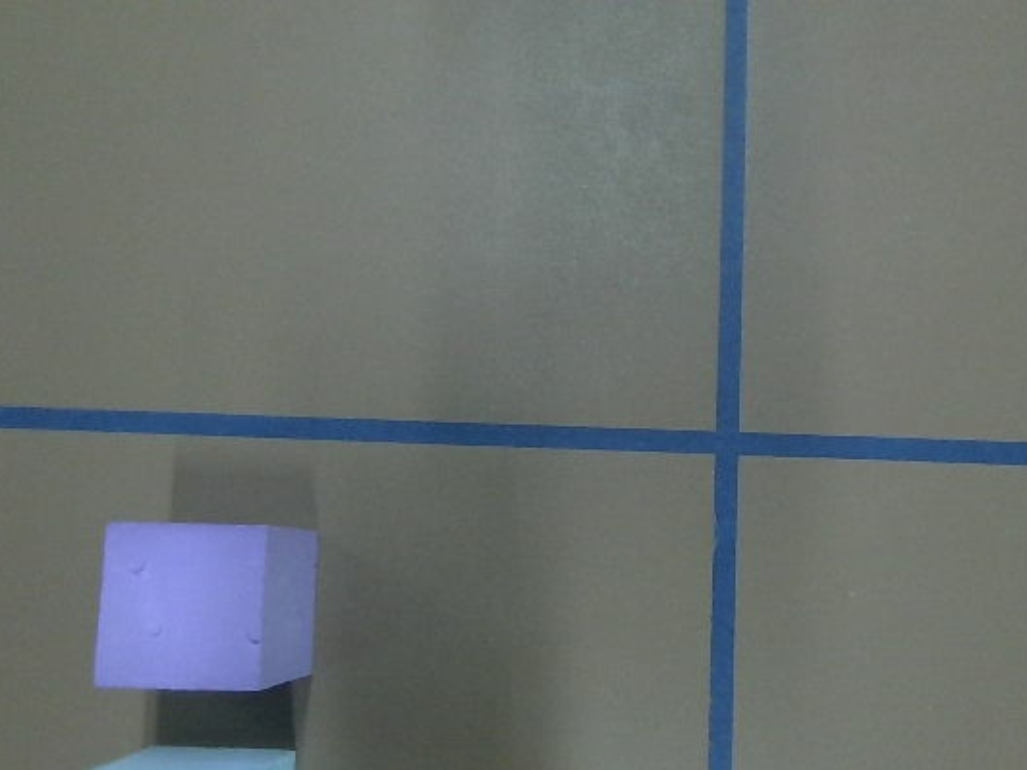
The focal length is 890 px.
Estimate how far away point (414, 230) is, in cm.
40.3
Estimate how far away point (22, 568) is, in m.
0.39
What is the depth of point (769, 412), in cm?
38.9
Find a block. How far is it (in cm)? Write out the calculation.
Position in the image: (207, 603)
Opposite edges: (101, 603), (313, 611)
Size in pixels = √((313 - 101)² + (611 - 603)²) = 212 px
True size ≈ 7.9 cm
Depth = focal length × true size / size in pixels = 890 × 7.9 / 212 = 33.2 cm
